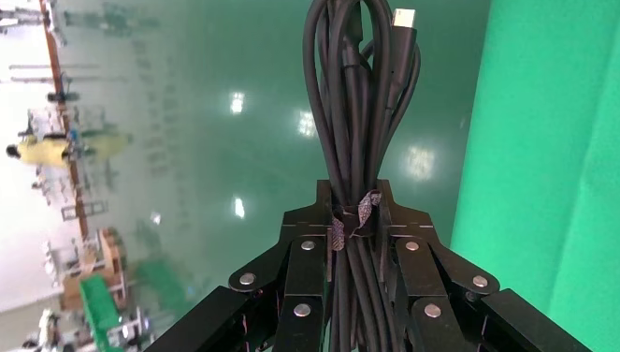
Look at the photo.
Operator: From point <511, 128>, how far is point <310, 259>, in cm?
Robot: The distance of point <511, 128> from point <310, 259> is about 34.1 centimeters.
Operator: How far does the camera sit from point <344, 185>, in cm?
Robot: The z-distance from the camera to point <344, 185> is 15.4 centimeters.
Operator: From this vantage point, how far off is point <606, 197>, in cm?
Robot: The camera is separated from point <606, 197> by 33.1 centimeters.
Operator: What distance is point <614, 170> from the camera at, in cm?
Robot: Point <614, 170> sits 32.3 centimeters from the camera.
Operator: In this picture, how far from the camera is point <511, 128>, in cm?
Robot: The depth of point <511, 128> is 38.5 centimeters.
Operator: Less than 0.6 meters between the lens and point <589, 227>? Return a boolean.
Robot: True
